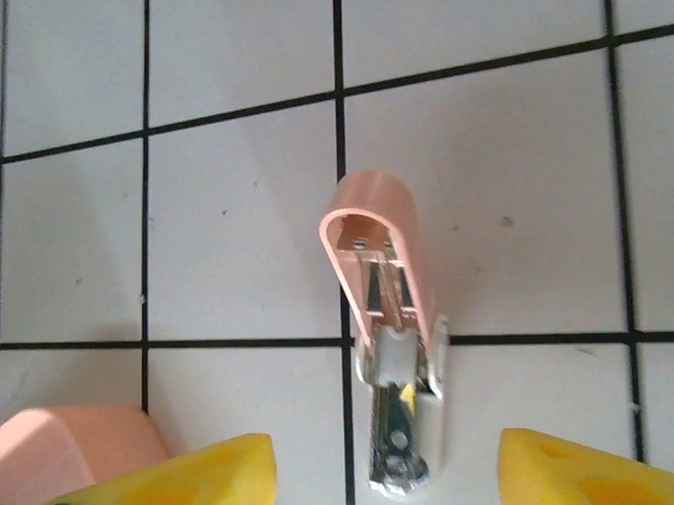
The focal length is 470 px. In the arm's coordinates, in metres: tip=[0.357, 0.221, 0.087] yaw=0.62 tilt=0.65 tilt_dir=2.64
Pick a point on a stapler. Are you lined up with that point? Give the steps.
Stapler: at (392, 352)
Where the gripper would land if lowered vertically: (448, 407)
Gap right in the image ~ -0.014 m
Gap up in the image ~ 0.020 m
Image right, in the arm's axes = (cos(yaw), sin(yaw)) = (cos(0.62), sin(0.62)) = (0.814, 0.581)
Image up, in the arm's axes = (-sin(yaw), cos(yaw)) = (-0.581, 0.814)
Move = gap right * image right + gap up * image up = -0.014 * (0.814, 0.581) + 0.020 * (-0.581, 0.814) = (-0.023, 0.008) m
Target = tip + move = (0.357, 0.221) + (-0.023, 0.008) = (0.334, 0.229) m
Distance to move = sqrt((-0.023)**2 + 0.008**2) = 0.024 m
Lined up (within 0.02 m)? 0.024 >= 0.02, so no
